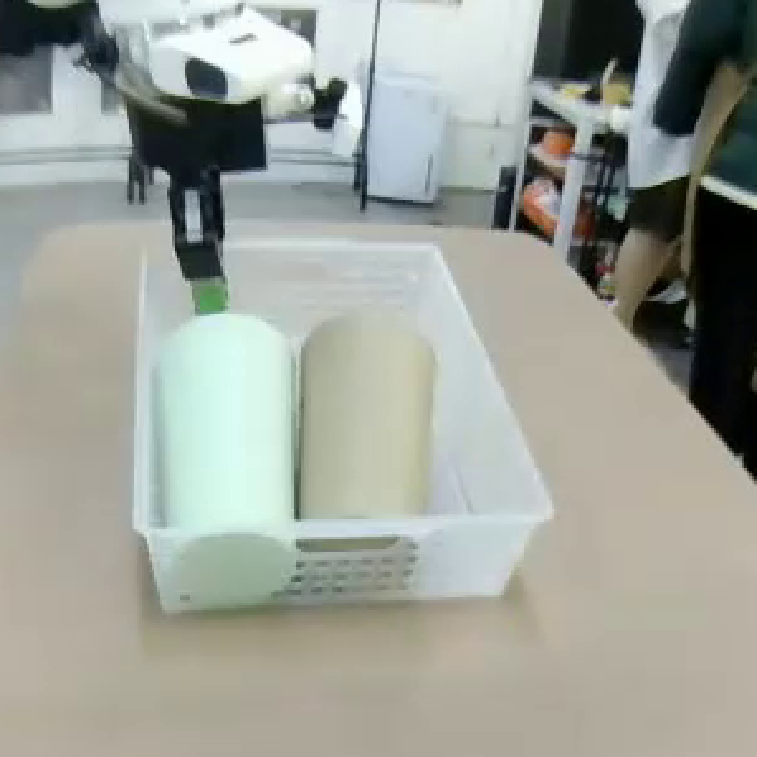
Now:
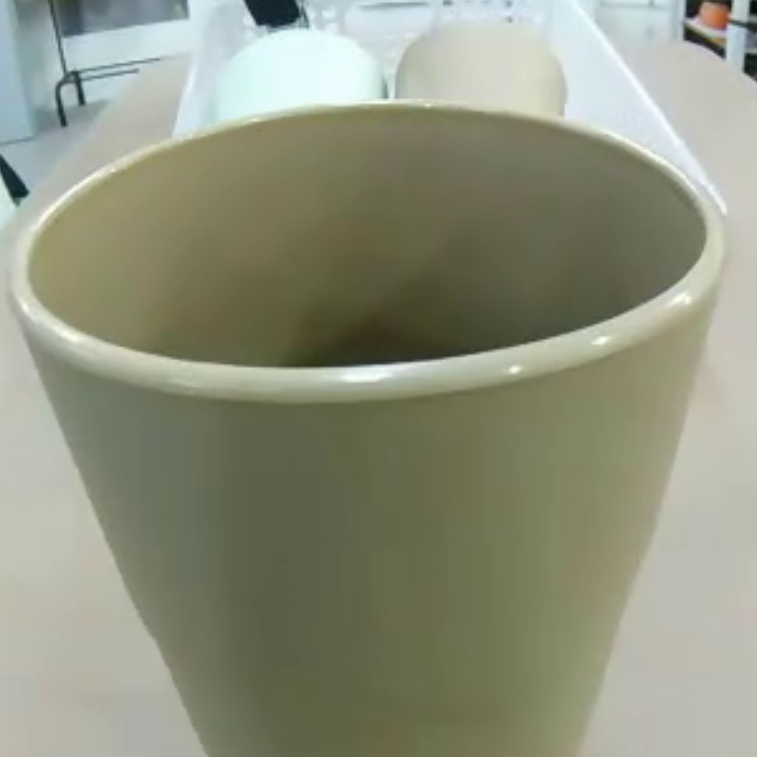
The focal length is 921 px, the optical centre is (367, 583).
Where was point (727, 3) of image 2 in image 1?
[571, 135]
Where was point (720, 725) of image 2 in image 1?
out of view
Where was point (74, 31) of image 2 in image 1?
out of view
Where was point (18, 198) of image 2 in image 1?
out of view
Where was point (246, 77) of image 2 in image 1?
[187, 359]
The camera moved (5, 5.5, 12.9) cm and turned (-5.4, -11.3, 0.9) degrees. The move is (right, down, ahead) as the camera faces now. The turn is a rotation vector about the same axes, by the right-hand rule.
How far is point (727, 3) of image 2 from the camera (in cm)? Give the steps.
In image 1: (571, 135)
Lens distortion: too large to triangulate
Depth ≈ 253.9 cm
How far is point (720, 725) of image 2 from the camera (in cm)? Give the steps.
In image 1: out of view, so can't triangulate
Depth ≈ 23.5 cm
